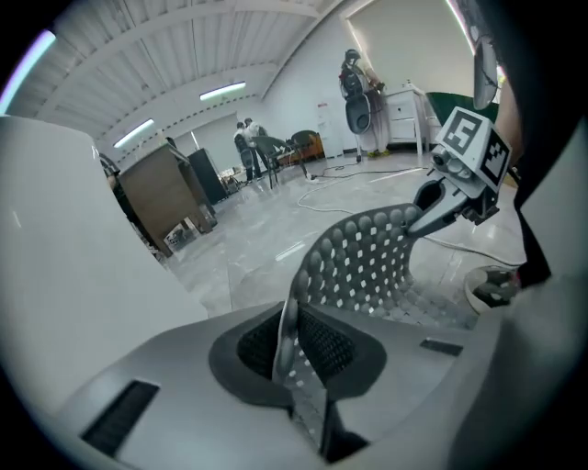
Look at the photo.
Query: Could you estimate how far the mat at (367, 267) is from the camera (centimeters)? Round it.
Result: 18 centimeters, roughly.
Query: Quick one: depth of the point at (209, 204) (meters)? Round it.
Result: I'd estimate 1.60 meters.
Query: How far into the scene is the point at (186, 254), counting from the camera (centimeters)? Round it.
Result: About 82 centimeters from the camera.
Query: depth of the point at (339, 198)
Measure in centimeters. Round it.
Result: About 75 centimeters from the camera.
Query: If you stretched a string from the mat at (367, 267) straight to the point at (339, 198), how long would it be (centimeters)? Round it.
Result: Around 63 centimeters.
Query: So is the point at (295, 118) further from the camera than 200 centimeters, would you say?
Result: Yes
